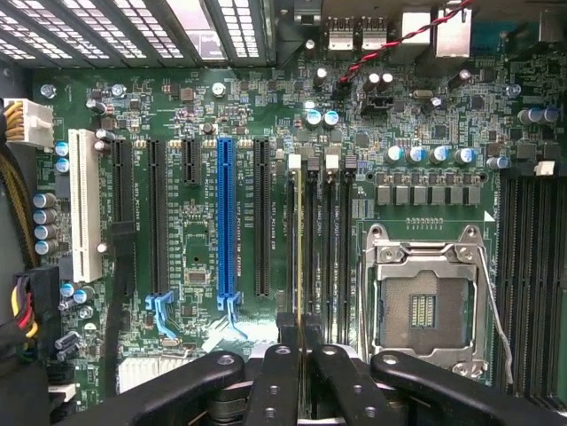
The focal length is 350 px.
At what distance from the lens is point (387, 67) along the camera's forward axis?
0.20 meters

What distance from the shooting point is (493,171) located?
0.20 m

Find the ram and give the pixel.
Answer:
[299,240]

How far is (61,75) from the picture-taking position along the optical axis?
202mm

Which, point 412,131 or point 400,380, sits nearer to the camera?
point 400,380

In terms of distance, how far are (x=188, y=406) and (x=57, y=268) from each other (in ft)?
0.54

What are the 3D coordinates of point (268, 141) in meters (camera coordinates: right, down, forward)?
(-0.008, -0.043, 0.196)

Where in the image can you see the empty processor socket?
(424, 307)

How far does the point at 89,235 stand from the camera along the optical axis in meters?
0.20

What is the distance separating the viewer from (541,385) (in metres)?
0.21

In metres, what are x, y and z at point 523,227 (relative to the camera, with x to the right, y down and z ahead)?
(0.140, 0.006, 0.200)

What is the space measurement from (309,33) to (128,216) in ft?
0.48

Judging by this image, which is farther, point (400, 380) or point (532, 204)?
point (532, 204)

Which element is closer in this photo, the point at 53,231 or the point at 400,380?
the point at 400,380

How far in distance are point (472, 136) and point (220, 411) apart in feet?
0.64

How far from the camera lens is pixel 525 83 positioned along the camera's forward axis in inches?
7.90

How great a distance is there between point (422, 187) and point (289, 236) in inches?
3.17

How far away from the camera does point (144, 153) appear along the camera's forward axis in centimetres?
20.5

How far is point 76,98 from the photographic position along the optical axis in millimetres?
203
